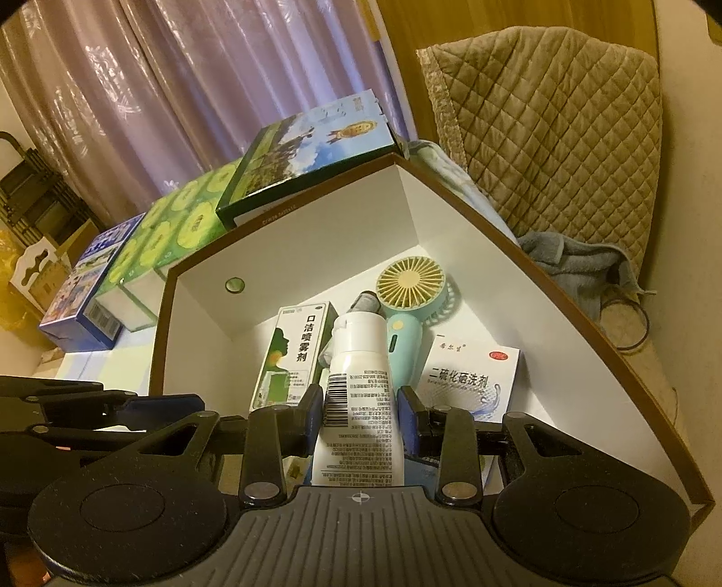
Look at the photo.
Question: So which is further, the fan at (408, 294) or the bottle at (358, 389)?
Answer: The fan

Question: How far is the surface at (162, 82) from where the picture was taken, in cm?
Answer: Approximately 94 centimetres

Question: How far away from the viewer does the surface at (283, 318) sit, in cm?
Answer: Approximately 32 centimetres

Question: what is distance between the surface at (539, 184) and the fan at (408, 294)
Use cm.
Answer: Approximately 34 centimetres

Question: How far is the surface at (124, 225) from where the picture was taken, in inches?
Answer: Approximately 22 inches

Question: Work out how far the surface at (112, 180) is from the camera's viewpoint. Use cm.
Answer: Approximately 130 centimetres

